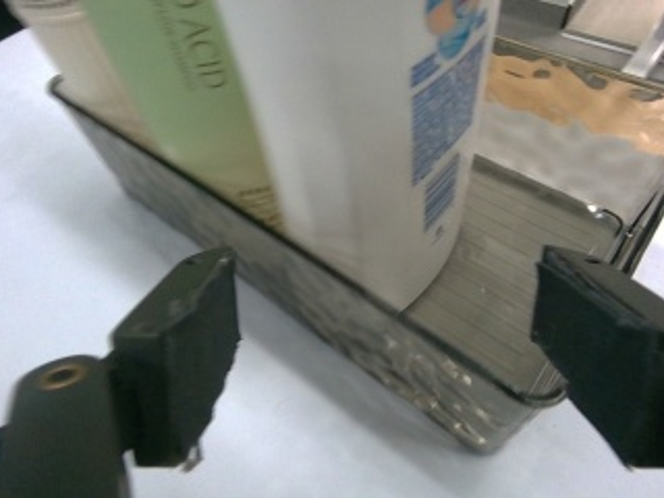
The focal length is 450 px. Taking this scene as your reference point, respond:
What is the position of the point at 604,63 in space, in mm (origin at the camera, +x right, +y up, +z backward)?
(812, 553, -1303)

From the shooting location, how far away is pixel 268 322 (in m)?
0.222

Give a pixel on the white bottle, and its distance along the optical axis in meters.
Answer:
(355, 115), 0.115 meters

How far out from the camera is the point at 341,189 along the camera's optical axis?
0.133m

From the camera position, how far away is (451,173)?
0.546 feet

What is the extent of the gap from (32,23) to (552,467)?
269mm

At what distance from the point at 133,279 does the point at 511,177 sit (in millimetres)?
219

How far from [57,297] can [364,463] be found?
183mm

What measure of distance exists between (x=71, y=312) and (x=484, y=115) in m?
0.247

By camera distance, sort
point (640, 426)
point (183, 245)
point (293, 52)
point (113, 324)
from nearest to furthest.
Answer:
point (640, 426) → point (293, 52) → point (113, 324) → point (183, 245)

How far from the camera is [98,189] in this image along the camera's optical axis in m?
0.291

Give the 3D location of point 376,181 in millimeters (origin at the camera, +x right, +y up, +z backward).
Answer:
(14, 20, -135)

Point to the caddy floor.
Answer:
(519, 258)

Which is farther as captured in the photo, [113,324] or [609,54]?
[609,54]

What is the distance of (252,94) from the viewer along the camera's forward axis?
11.9 cm

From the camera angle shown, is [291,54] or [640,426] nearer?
[640,426]

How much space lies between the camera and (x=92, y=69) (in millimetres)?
193

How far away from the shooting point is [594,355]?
7.8cm

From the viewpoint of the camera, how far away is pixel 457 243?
236mm
